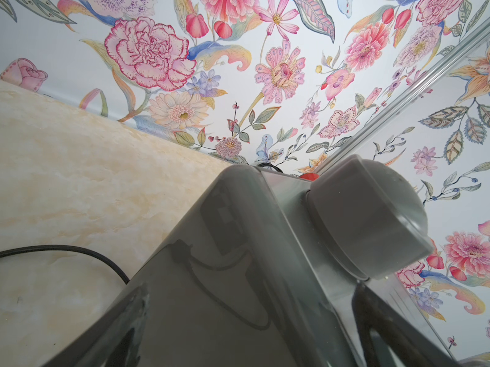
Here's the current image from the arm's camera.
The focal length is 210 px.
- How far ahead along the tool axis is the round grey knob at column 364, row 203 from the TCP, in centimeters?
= 3.9
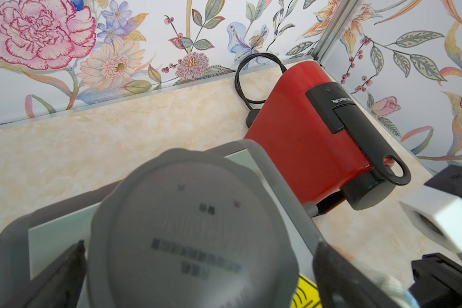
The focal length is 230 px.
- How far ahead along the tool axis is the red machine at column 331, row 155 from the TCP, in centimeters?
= 18.6
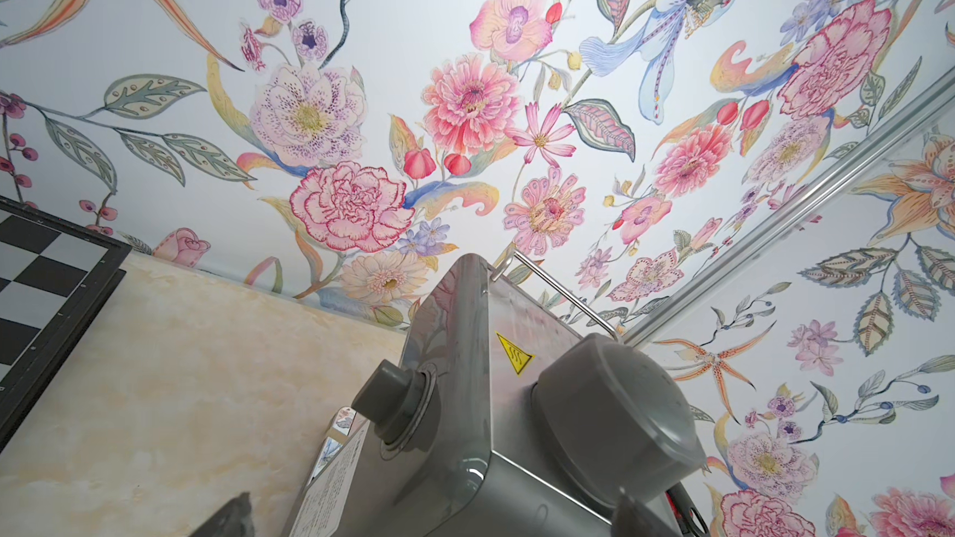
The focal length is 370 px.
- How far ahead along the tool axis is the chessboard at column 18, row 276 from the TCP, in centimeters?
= 22.0
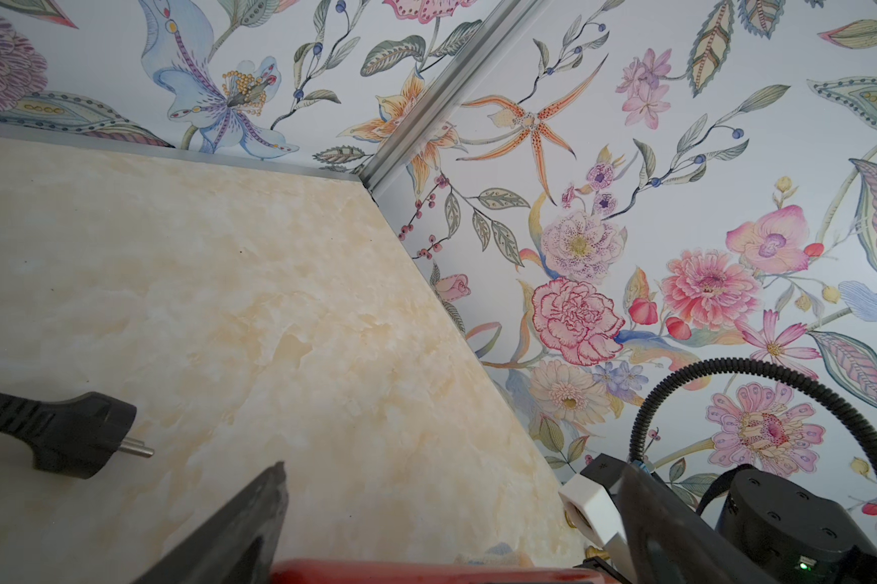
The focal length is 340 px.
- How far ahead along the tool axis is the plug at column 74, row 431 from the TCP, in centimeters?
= 6.4
